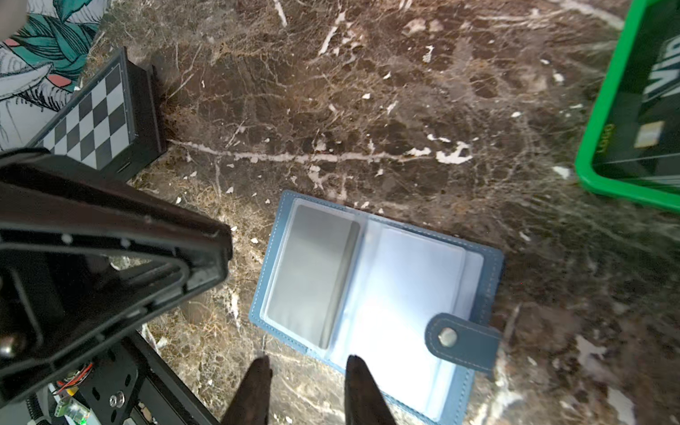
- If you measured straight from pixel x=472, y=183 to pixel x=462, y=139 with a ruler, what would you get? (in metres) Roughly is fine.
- 0.03 metres
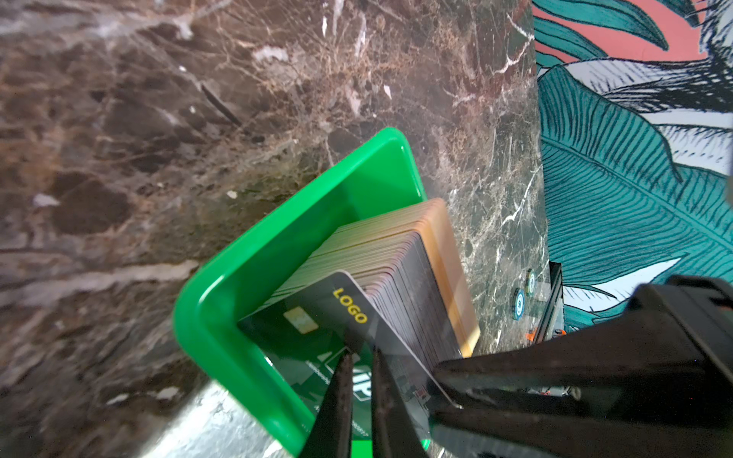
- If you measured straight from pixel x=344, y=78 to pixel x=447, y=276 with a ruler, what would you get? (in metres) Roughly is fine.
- 0.11 metres
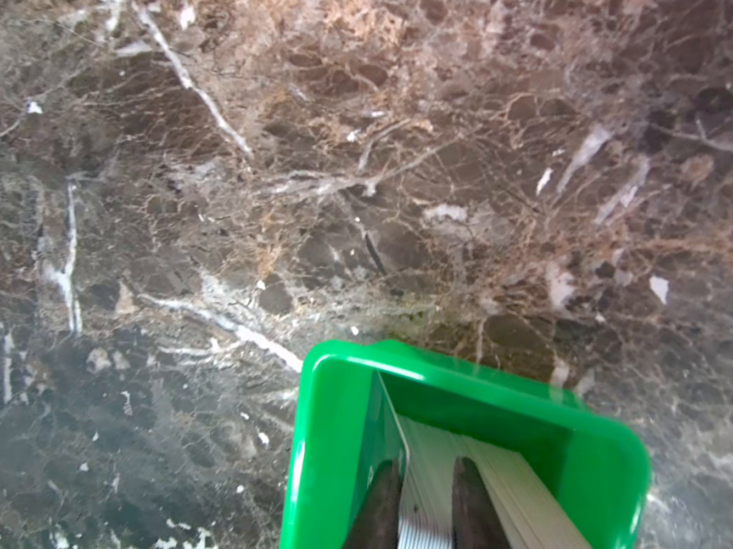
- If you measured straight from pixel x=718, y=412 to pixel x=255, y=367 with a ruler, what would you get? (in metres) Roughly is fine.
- 0.18 metres
